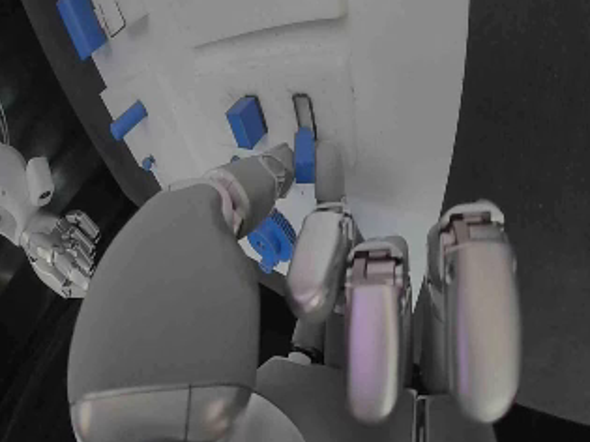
Prompt: If the image were wrongly displayed as its mirror image, which way would one look from the blue block at column 248, row 120 to find the blue cylinder at column 135, row 111, left or right?
Response: Right.

Prompt: Viewing this photo the right way up, on which side of the blue cylinder at column 135, row 111 does the blue block at column 248, row 120 appear: right or left?
Response: Right.

